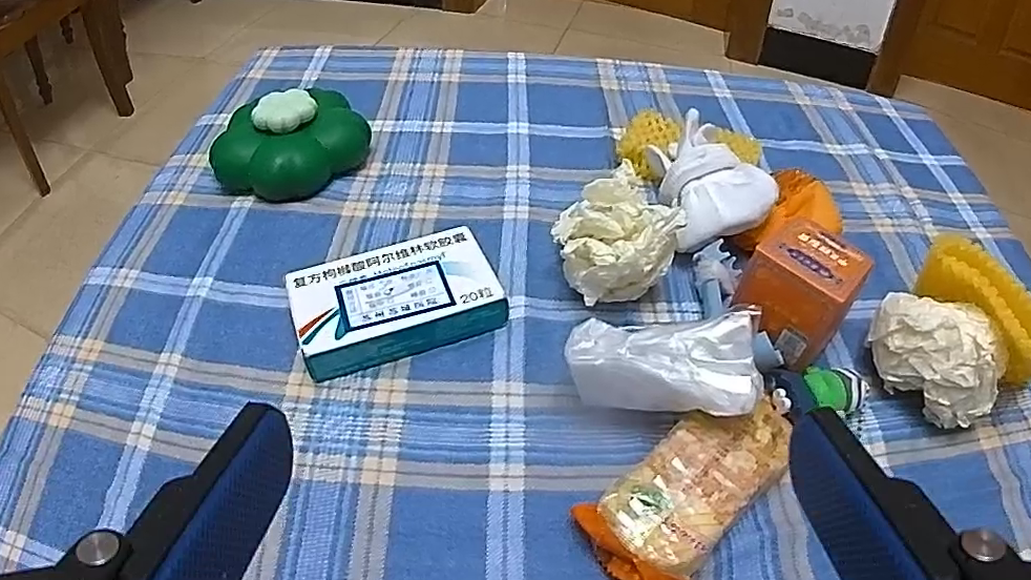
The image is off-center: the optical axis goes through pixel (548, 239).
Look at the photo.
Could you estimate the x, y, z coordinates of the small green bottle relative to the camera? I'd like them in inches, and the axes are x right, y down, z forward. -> [4.7, 2.5, 9.5]
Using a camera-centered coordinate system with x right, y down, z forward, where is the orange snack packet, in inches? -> [1.9, 3.5, 7.9]
